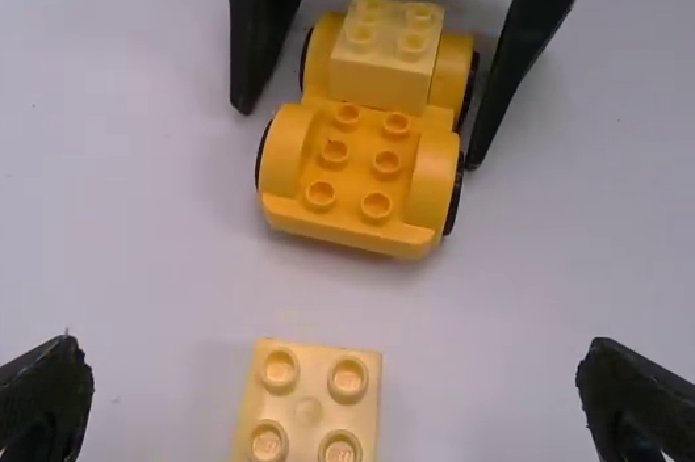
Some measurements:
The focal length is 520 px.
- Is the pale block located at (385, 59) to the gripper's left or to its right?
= right
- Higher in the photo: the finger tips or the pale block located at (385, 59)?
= the pale block located at (385, 59)
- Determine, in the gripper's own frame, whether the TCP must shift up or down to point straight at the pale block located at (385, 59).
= up
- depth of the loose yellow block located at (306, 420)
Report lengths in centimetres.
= 11.5
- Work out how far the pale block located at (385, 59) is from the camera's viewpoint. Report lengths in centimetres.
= 16.0
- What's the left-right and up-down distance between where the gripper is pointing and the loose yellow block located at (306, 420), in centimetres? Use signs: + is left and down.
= (0.5, 2.6)
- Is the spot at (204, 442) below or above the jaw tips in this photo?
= below
